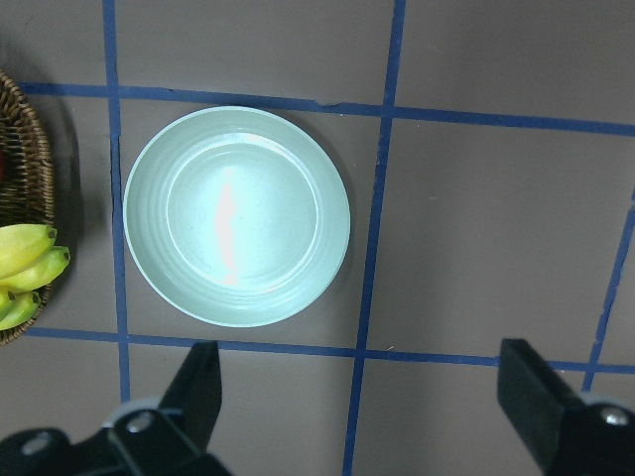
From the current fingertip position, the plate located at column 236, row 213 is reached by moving 9.8 cm to the left, 0.5 cm up and 26.7 cm forward.
